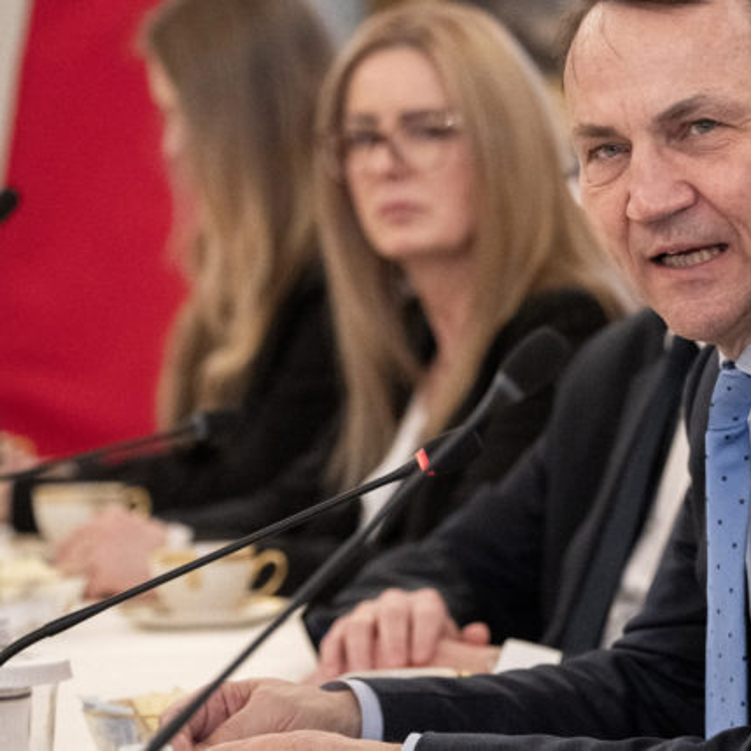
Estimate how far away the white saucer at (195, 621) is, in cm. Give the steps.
Edge pixels: (124, 615), (284, 606)
Actual span ≈ 20.7 cm
Span in the image = sqrt((284 - 124)^2 + (615 - 606)^2) = 160 px
Focal length ≈ 3470 px
Depth = focal length * actual span / span in the image = 3470 * 20.7 / 160 = 448.9 cm
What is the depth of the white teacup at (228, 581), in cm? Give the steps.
Edge pixels: (153, 571), (287, 565)
Actual span ≈ 17.3 cm
Span in the image = sqrt((287 - 153)^2 + (571 - 565)^2) = 134 px
Depth = focal length * actual span / span in the image = 3470 * 17.3 / 134 = 448.0 cm
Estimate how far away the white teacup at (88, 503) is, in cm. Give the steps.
Edge pixels: (36, 530), (147, 494)
Actual span ≈ 18.4 cm
Span in the image = sqrt((147 - 36)^2 + (530 - 494)^2) = 117 px
Depth = focal length * actual span / span in the image = 3470 * 18.4 / 117 = 545.7 cm
